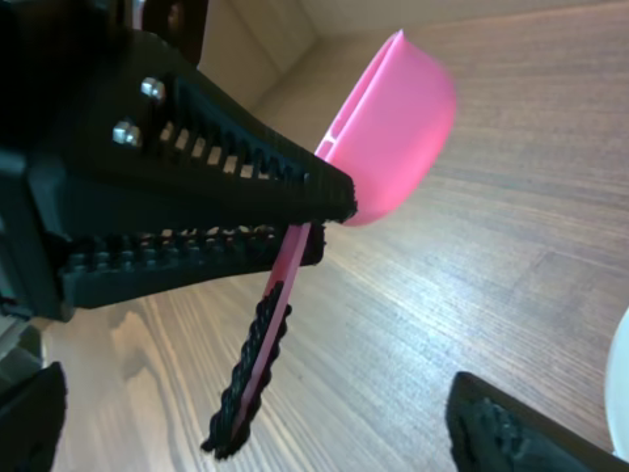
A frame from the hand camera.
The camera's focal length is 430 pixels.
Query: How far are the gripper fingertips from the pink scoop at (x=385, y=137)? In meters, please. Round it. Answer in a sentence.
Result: Measured at the fingertips, my distance to the pink scoop at (x=385, y=137) is 0.09 m.
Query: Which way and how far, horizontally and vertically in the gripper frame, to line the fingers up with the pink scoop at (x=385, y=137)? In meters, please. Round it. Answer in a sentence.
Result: To center the pink scoop at (x=385, y=137) on the tool axis, the gripper moves 0.04 m right and 0.04 m up.
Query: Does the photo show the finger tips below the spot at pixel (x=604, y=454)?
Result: No.
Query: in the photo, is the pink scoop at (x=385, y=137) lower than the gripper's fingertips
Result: No.
